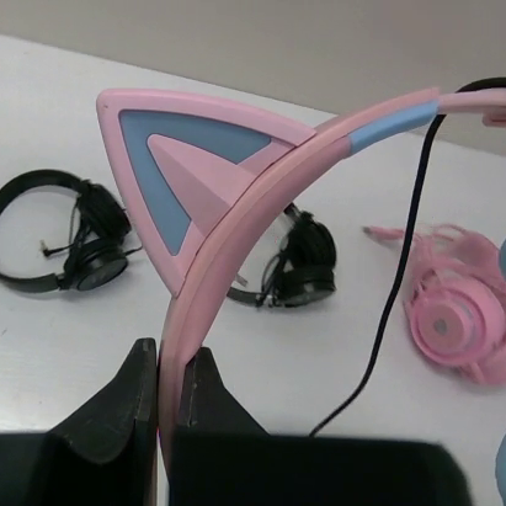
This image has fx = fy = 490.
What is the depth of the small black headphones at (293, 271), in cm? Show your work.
Actual size ~ 11.5 cm
Endpoints: (270, 306), (325, 227)
Size in pixels = sqrt((325 - 270)**2 + (306 - 227)**2) = 96 px
Depth = focal length * actual size / size in pixels = 490 * 11.5 / 96 = 58.7 cm
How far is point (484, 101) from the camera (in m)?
0.124
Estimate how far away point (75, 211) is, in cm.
58.8
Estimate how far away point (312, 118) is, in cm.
73.0
